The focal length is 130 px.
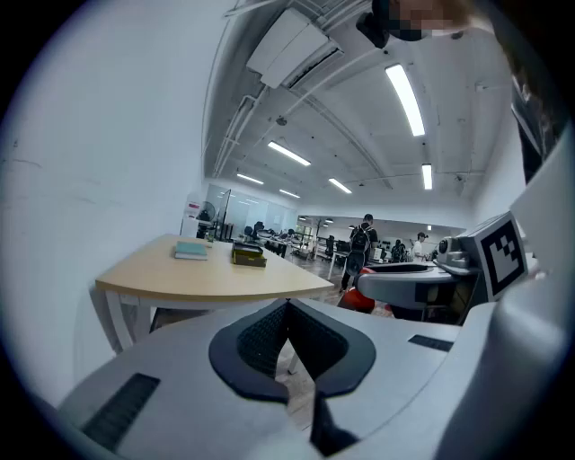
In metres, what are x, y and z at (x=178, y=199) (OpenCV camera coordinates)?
(-1.421, -0.385, 1.464)

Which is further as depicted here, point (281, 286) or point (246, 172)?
point (246, 172)

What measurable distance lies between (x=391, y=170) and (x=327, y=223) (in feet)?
10.662

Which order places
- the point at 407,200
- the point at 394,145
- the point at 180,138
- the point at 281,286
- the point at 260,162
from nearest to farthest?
the point at 281,286 < the point at 180,138 < the point at 394,145 < the point at 407,200 < the point at 260,162

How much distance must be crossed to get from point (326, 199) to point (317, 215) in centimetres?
82.7

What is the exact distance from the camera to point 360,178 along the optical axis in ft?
15.524

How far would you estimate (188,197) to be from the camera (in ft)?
7.022

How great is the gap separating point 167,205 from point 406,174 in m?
5.519

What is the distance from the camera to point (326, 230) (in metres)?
5.854

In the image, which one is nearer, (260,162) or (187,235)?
(187,235)

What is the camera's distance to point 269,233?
3.178 metres

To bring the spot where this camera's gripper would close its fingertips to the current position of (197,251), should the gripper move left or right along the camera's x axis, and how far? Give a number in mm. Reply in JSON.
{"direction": "left", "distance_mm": 508}

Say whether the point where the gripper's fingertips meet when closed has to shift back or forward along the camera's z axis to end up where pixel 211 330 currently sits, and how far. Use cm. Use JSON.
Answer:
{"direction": "back", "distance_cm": 5.3}

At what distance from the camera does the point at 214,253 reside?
836 millimetres

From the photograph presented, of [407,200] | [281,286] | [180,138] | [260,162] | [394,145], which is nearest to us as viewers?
[281,286]

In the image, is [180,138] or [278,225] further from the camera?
[278,225]

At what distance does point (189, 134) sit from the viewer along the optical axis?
103.8cm

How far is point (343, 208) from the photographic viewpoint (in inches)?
214.90

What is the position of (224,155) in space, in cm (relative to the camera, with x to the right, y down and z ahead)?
(-206.3, -239.7, 385.6)

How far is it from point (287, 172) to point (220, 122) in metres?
3.592

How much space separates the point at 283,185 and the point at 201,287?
596.7 centimetres

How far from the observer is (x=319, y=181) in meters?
5.769

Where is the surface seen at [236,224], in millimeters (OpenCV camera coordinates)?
(-2161, -226, 5542)

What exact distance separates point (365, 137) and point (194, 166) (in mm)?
3776

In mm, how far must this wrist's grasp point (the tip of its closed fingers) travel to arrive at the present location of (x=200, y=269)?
591

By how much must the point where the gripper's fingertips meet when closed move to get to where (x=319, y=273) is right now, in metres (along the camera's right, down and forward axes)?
(0.917, 1.238, 3.687)

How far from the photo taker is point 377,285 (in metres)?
0.114
